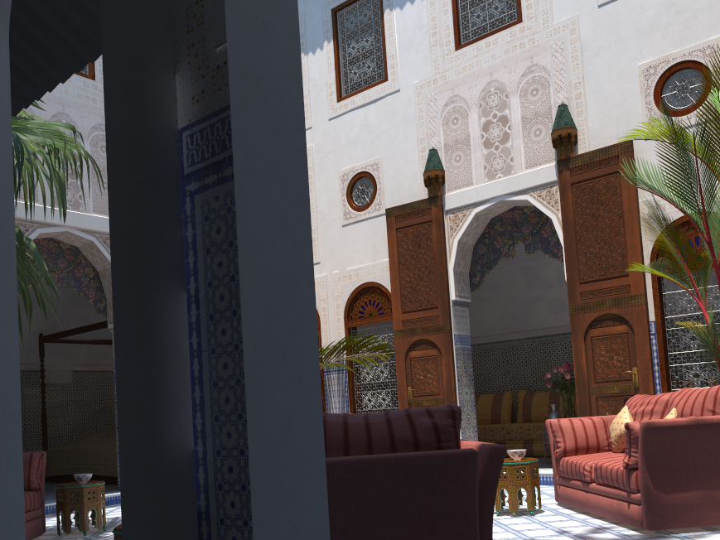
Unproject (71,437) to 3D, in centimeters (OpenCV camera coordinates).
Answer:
(-355, 205, 867)

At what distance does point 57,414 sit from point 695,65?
24.7 ft

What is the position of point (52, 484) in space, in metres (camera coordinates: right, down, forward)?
(-3.37, 2.34, 7.63)

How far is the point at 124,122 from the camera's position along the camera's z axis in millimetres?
1262

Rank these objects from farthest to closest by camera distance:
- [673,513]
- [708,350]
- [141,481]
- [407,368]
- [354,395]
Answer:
[354,395] > [407,368] > [708,350] > [673,513] > [141,481]

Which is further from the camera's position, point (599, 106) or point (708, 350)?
point (599, 106)

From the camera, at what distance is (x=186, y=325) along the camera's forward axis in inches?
50.3

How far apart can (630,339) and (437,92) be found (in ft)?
9.26

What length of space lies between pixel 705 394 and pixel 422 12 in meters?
4.57

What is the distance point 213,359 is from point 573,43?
5.45 meters

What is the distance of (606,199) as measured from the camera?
5562 mm

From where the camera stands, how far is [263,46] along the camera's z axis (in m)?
1.10

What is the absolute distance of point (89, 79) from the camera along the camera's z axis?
262 inches

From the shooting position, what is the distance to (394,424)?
6.68ft

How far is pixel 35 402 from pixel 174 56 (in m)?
8.11

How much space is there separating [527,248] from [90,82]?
162 inches

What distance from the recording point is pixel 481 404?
27.5 feet

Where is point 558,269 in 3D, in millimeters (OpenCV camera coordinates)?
(2228, 7, 8267)

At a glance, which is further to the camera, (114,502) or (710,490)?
(114,502)

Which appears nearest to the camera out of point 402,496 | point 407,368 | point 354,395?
point 402,496

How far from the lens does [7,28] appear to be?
1833 mm

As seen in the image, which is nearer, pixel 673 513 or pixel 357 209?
pixel 673 513

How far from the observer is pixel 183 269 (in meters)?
1.30
